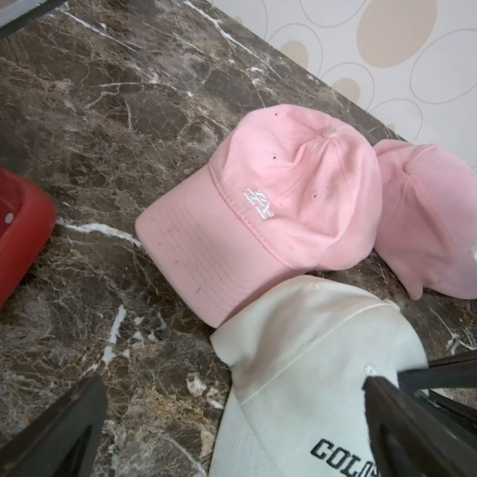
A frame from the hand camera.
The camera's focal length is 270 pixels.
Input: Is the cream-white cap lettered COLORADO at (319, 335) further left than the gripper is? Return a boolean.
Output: false
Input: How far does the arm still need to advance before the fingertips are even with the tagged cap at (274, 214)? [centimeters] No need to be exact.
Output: It's 15 centimeters.
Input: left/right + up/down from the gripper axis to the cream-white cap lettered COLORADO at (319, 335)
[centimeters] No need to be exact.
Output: It's 6 centimeters right and 5 centimeters down.
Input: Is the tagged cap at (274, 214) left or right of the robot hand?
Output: Right, judging by the image.
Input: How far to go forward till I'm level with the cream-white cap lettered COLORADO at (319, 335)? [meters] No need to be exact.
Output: 0.07 meters from the fingertips.
